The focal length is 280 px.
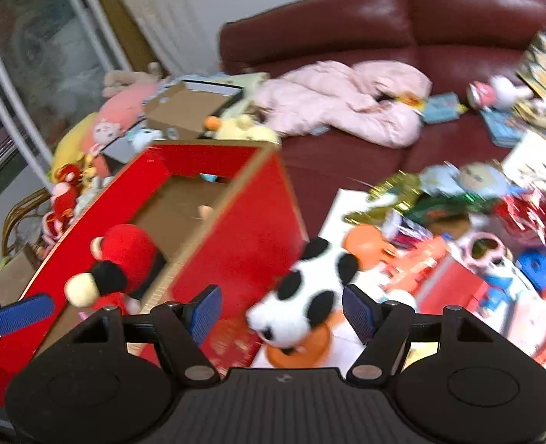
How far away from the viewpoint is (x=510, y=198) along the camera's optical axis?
0.272 metres

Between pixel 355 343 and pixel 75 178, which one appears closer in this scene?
pixel 355 343

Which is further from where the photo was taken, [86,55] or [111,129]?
[86,55]

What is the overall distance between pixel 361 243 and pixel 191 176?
0.958ft

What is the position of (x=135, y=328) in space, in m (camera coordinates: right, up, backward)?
(-0.044, -0.034, -0.080)

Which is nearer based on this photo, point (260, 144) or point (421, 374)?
point (421, 374)

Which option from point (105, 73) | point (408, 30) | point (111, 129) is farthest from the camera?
point (105, 73)

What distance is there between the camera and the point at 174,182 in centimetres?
50.0

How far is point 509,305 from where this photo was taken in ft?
0.884

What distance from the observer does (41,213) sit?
1410mm

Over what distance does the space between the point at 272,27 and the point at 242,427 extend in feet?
4.315

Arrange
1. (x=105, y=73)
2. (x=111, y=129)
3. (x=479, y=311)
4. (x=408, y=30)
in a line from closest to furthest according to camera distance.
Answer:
1. (x=479, y=311)
2. (x=408, y=30)
3. (x=111, y=129)
4. (x=105, y=73)

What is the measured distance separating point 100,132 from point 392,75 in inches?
45.29

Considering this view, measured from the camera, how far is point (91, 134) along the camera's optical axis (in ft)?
3.389

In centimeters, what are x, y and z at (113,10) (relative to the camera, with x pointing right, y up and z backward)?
(-96.1, 124.2, -114.2)

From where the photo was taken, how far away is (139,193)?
1.484 feet

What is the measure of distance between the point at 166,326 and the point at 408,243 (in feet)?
1.226

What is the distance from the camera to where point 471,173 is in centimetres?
36.3

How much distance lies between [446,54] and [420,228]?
2.493 feet

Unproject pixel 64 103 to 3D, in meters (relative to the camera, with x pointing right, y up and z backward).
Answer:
(-1.287, 0.721, -1.302)

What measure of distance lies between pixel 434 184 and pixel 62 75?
1.943m

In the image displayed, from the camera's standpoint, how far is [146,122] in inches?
37.70

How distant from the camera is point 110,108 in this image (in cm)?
107.7
